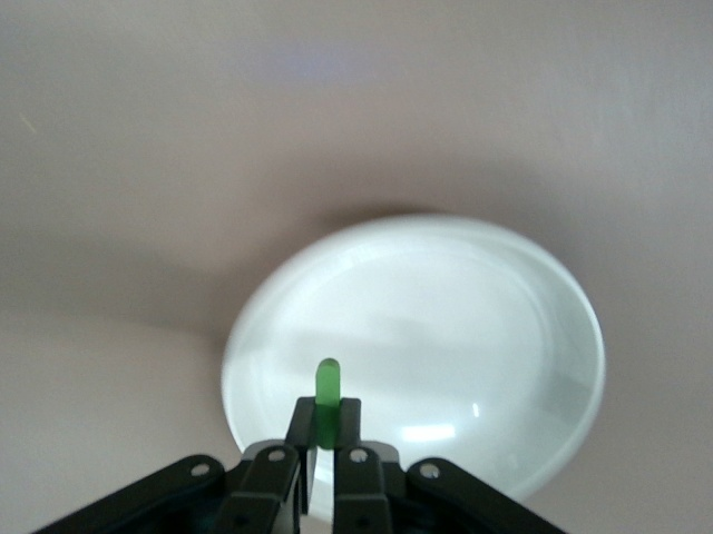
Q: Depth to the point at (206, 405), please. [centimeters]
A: 25.2cm
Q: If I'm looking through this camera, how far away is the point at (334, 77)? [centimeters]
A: 18.6cm
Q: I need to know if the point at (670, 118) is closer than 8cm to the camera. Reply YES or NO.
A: NO
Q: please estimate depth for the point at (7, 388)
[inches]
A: 9.5in
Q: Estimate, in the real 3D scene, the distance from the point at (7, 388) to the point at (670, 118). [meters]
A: 0.373m
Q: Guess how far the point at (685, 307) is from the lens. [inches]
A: 9.5in
